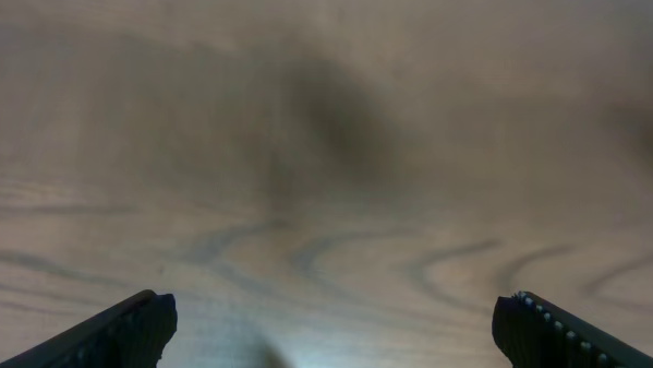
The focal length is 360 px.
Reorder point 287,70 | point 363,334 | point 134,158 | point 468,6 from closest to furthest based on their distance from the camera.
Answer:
point 363,334
point 134,158
point 287,70
point 468,6

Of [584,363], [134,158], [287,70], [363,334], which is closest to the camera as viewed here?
[584,363]

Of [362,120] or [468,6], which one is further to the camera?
[468,6]

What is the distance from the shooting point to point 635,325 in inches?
13.88

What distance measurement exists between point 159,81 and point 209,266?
0.655 ft

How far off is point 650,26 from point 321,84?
1.533ft

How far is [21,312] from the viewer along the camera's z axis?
302 mm

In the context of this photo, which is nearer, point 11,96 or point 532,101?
point 11,96

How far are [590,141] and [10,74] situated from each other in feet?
2.07

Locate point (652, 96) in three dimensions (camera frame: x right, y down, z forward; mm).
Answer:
(417, -112, 436)

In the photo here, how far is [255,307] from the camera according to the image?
1.057 ft

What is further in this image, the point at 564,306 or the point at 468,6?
the point at 468,6

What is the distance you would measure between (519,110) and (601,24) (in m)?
0.20

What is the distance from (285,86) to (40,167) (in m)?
0.24

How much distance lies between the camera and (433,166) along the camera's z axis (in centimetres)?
37.8

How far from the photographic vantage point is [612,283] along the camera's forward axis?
36.3 centimetres

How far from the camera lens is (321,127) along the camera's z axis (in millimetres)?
377

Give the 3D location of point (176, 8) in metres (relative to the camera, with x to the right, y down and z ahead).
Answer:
(-0.168, -0.196, 0.399)

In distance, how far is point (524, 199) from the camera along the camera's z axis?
379 mm

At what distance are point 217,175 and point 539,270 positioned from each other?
0.34 meters

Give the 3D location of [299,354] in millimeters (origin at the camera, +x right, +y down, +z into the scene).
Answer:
(-24, 152, 315)

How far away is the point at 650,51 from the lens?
45.6 centimetres

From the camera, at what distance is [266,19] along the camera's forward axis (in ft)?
1.34
